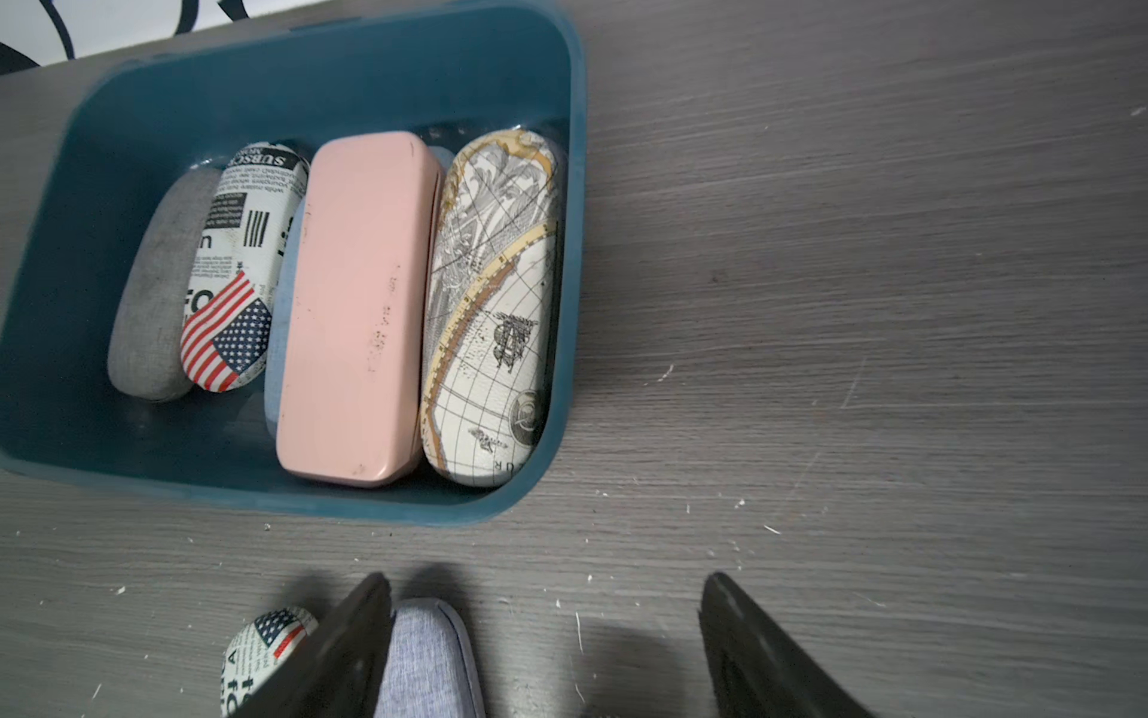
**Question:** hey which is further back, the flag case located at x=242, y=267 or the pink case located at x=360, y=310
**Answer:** The flag case

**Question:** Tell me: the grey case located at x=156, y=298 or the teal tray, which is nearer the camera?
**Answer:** The teal tray

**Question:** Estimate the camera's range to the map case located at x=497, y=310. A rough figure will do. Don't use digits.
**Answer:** Eighteen centimetres

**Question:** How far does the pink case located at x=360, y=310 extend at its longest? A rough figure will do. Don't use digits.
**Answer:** Seventeen centimetres

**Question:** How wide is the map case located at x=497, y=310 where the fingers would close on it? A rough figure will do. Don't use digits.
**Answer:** Six centimetres

